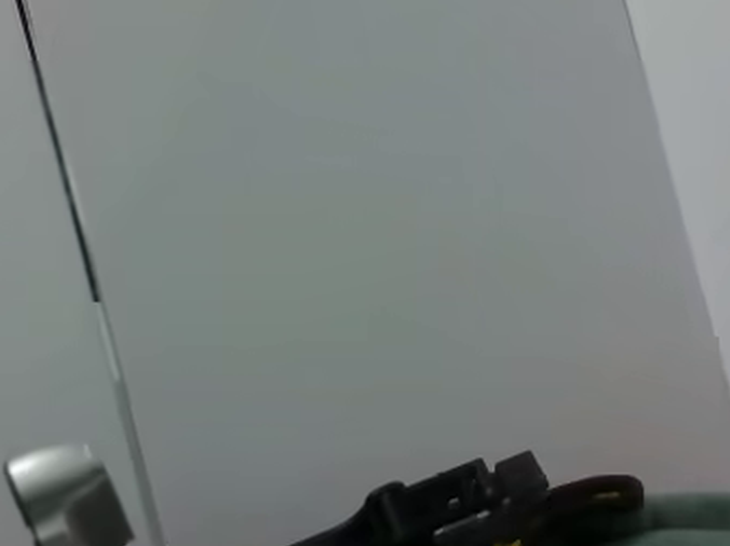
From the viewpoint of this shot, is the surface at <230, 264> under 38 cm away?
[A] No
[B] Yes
[A] No
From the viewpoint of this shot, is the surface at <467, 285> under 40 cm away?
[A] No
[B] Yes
[A] No
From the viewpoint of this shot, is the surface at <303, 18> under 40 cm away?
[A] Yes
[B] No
[B] No
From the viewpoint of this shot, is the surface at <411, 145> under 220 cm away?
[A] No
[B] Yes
[B] Yes
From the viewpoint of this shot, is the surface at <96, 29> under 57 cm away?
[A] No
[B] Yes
[A] No
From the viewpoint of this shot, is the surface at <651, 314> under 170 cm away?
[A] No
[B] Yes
[B] Yes
